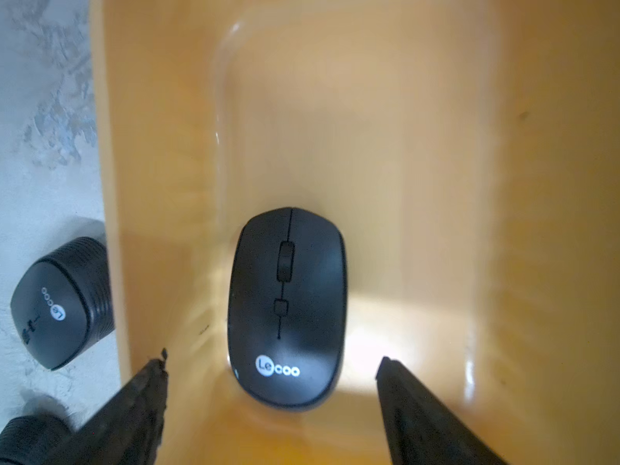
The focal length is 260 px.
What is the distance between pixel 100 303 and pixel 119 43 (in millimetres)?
124

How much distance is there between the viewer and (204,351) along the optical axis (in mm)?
137

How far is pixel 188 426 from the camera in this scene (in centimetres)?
12.3

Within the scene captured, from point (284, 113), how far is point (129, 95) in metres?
0.068

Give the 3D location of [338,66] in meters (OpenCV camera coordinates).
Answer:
(0.013, -0.074, 0.124)

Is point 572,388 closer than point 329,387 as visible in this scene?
Yes

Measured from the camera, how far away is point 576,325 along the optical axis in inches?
3.61

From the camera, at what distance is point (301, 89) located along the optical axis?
126mm

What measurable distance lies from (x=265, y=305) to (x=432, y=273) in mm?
82

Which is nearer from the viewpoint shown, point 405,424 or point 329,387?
point 405,424

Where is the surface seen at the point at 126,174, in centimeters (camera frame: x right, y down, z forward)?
(-6.6, -1.9, 8.5)

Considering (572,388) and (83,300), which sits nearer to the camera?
(572,388)

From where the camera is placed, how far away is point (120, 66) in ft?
0.262

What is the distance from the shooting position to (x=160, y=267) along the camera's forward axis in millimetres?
105

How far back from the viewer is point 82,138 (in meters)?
0.144

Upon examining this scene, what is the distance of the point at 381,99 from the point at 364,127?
14 mm

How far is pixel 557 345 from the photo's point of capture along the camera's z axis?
0.321 ft
